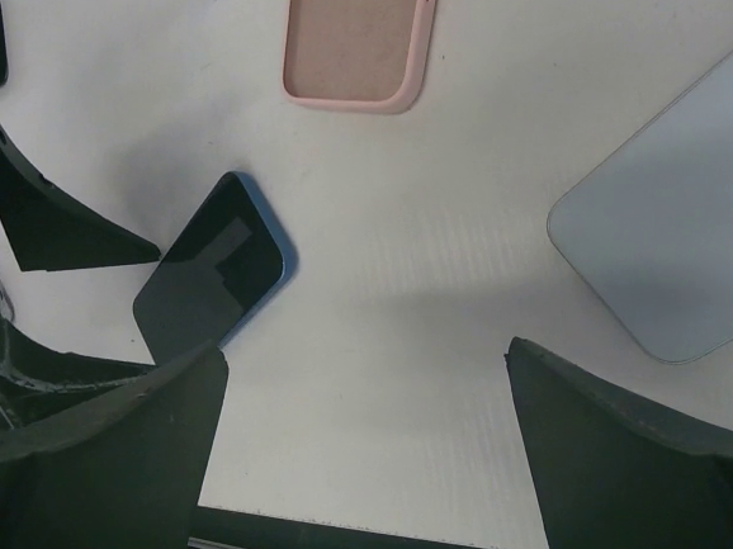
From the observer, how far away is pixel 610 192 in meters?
0.17

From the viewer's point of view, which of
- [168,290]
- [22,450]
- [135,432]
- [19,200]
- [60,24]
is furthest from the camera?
[60,24]

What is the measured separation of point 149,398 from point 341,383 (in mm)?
159

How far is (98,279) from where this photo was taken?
374 mm

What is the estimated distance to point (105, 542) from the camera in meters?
0.08

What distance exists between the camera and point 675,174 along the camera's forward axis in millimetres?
160

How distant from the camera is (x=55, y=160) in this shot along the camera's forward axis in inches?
15.57

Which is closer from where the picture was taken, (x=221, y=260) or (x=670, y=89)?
(x=670, y=89)

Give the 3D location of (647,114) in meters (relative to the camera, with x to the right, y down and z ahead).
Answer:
(0.095, -0.054, 0.167)

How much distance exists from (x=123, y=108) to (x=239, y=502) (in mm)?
271

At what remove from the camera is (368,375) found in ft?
0.79

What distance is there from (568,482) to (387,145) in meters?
0.16

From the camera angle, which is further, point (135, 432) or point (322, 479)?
point (322, 479)

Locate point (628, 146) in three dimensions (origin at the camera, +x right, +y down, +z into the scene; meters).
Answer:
(0.089, -0.044, 0.168)

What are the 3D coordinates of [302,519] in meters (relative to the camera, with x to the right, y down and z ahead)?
(-0.037, 0.139, 0.276)

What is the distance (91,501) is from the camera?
3.05 inches

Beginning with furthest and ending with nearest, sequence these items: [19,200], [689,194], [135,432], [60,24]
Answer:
1. [60,24]
2. [19,200]
3. [689,194]
4. [135,432]

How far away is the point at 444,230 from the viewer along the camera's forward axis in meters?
0.21

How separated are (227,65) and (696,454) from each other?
0.926 feet

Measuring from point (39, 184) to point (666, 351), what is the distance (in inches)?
11.68

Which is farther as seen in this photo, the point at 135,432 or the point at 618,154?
the point at 618,154

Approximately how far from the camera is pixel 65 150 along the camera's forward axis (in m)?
0.39

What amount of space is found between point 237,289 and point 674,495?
0.24 meters
